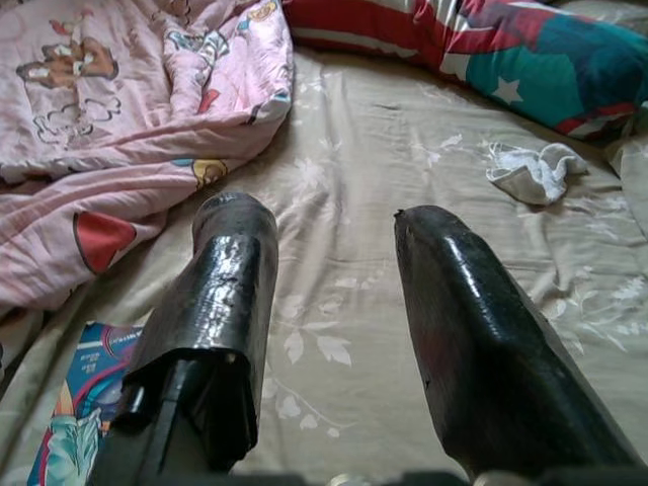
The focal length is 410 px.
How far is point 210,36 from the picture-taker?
0.93 m

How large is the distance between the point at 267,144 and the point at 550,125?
0.59m

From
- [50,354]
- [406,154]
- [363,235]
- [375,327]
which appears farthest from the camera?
[406,154]

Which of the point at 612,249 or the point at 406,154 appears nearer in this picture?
the point at 612,249

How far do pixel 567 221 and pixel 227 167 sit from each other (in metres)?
0.56

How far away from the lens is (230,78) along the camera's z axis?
79.8cm

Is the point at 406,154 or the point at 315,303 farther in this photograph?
the point at 406,154

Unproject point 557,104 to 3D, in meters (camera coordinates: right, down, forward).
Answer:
(0.472, -0.271, 0.809)

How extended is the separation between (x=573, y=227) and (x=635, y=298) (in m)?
0.15

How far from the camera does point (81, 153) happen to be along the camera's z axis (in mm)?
531

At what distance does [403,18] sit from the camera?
0.93 metres

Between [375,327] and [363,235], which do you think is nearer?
[375,327]

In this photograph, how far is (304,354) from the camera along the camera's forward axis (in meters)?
0.43

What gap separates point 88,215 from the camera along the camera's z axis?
0.44m

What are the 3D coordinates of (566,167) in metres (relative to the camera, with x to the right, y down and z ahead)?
(0.453, -0.134, 0.747)

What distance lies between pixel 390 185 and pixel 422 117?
255 millimetres

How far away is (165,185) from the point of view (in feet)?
1.72

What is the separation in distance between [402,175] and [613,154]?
441 millimetres

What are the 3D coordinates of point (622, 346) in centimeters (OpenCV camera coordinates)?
(36.6, 13.0, 49.1)

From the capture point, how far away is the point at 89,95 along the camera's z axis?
70.8cm

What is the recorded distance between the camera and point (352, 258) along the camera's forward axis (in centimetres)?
54.5

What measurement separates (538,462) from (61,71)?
948 millimetres

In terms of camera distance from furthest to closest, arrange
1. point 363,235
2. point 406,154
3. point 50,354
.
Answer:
1. point 406,154
2. point 363,235
3. point 50,354
